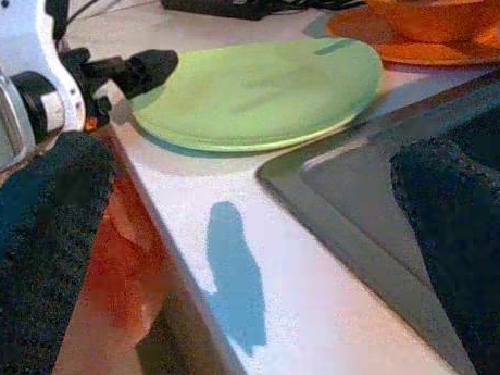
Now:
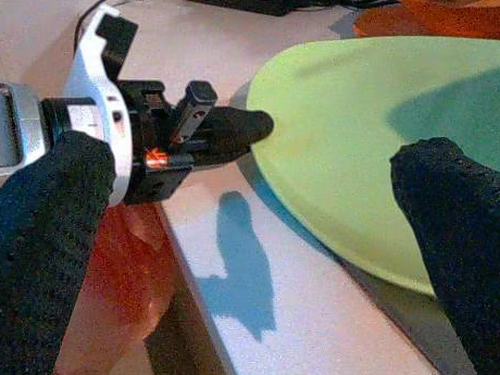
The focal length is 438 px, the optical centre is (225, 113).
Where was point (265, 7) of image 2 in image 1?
[241, 12]
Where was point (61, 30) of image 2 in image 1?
hidden
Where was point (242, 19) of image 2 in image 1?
[220, 24]
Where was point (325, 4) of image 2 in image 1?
[299, 8]
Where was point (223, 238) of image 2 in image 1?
[211, 227]
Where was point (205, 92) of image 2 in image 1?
moved
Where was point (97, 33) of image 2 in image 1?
moved
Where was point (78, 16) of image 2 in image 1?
hidden
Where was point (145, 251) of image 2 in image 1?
[134, 253]
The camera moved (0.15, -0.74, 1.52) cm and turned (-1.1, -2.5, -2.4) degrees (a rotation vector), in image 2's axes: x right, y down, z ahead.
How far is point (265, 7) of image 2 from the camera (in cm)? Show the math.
In image 1: (241, 12)
Lens distortion: small
With the camera's turn undone = (241, 12) rotated by (1.1, 2.5, 2.4) degrees = (265, 4)
Disparity in y = 4 − 7 = -3 px, too small to triangulate
Estimated depth ≈ 61.3 cm
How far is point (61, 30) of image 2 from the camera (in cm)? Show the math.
In image 1: hidden, so can't triangulate
Estimated depth ≈ 78.0 cm
